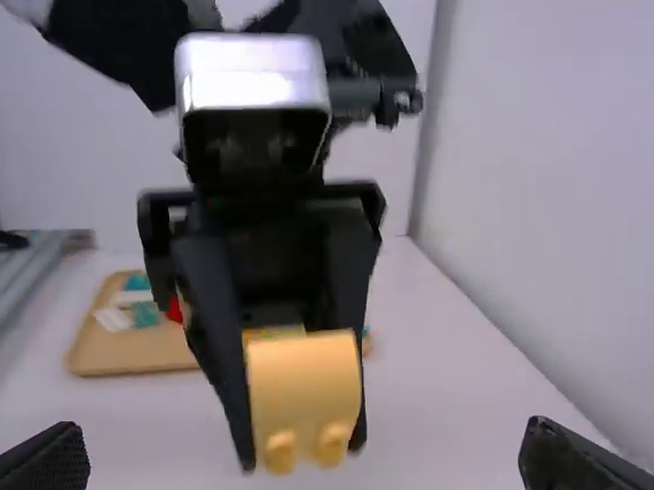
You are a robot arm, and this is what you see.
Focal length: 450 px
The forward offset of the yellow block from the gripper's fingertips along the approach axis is 28 mm.
